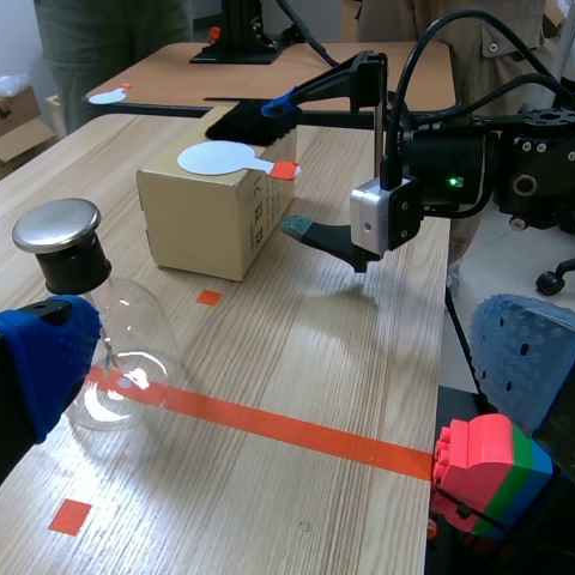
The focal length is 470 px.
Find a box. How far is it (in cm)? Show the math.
Position in the image: (209, 222)
Opposite edges: (161, 152), (256, 257)
Size in the image = sqrt((256 - 161)^2 + (257 - 152)^2) = 142 px
Actual size ≈ 13.3 cm
Depth = focal length * actual size / size in the image = 470 * 13.3 / 142 = 44.0 cm
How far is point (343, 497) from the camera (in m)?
0.290
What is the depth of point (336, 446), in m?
0.318
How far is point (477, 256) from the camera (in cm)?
167.0
